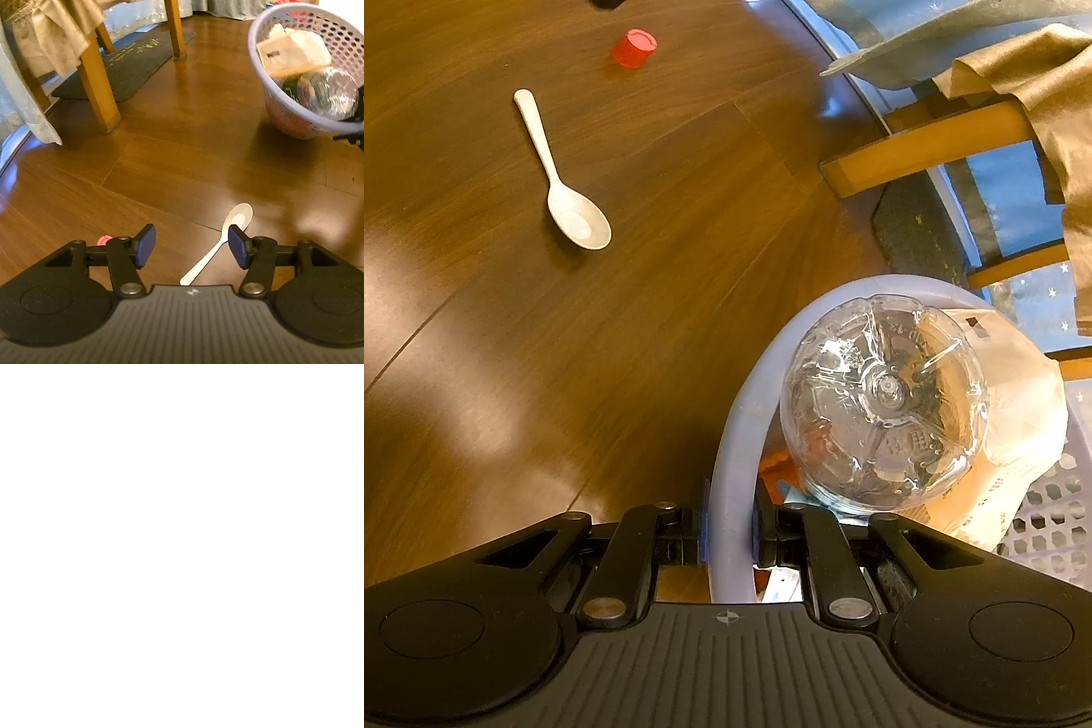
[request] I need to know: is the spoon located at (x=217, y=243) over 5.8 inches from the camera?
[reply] Yes
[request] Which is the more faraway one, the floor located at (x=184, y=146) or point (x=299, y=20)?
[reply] The floor located at (x=184, y=146)
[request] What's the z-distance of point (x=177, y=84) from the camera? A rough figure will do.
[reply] 22 inches
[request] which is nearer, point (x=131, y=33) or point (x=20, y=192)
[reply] Point (x=20, y=192)
